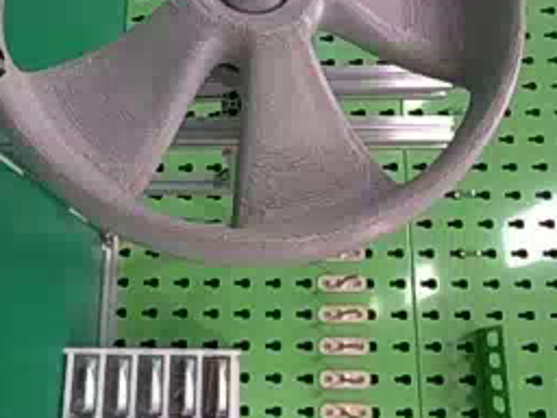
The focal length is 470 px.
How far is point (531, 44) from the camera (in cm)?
82.5
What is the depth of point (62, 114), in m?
0.242
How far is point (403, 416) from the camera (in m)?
0.717
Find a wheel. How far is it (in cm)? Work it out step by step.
Location: (90, 112)
Endpoints: (9, 126), (497, 126)
Span in pixels = 497 - 9 = 488 px
Physical span ~ 23.0 cm
Distance from the camera = focal length * physical span / span in pixels = 470 * 23.0 / 488 = 22.2 cm
